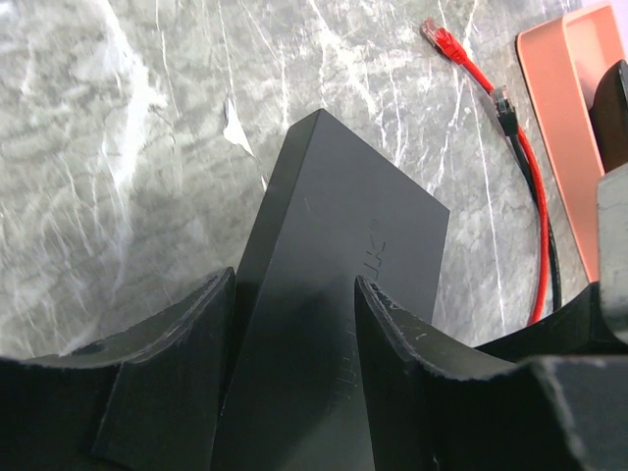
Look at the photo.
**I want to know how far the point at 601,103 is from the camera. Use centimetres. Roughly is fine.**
40 cm

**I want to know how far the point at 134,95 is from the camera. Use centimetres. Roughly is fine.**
14 cm

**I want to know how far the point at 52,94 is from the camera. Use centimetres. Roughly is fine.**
13 cm

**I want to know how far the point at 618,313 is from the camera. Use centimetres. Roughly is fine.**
8 cm

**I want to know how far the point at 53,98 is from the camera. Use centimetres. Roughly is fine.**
13 cm

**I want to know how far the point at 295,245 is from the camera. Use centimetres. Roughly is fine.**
15 cm

